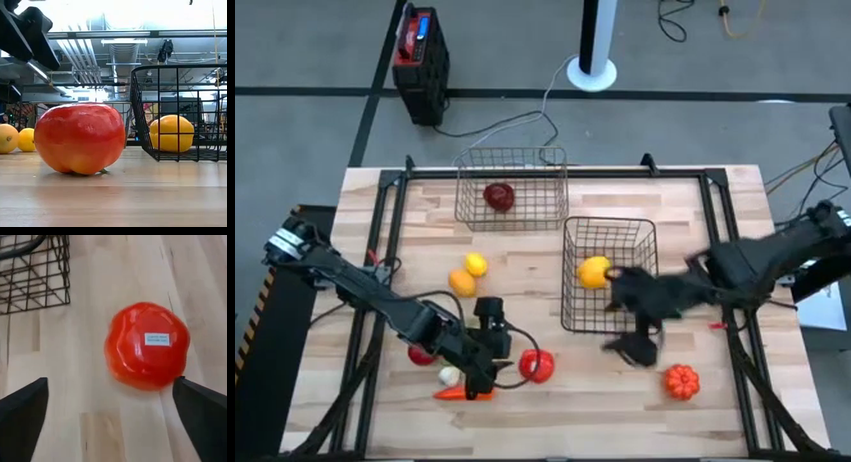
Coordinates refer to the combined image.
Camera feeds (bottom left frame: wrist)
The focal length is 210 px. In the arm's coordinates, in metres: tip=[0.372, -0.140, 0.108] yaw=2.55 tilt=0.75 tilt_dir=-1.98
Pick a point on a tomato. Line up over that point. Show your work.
Tomato: pixel (147, 345)
Spot straight below the gripper: (121, 409)
Offset right in the picture ≈ 0.026 m
Offset up in the picture ≈ 0.042 m
Picture right, in the arm's axes = (cos(yaw), sin(yaw)) = (cos(2.55), sin(2.55)) = (-0.830, 0.558)
Picture up, in the arm's axes = (-sin(yaw), cos(yaw)) = (-0.558, -0.830)
Move = offset right × picture right + offset up × picture up = 0.026 × (-0.830, 0.558) + 0.042 × (-0.558, -0.830) = (-0.045, -0.020) m
Target = tip + move = (0.372, -0.140) + (-0.045, -0.020) = (0.327, -0.160) m
Distance to move = √((-0.045)² + (-0.020)²) = 0.049 m
Lined up before the move (within 0.02 m)? 0.049 ≥ 0.02, so no
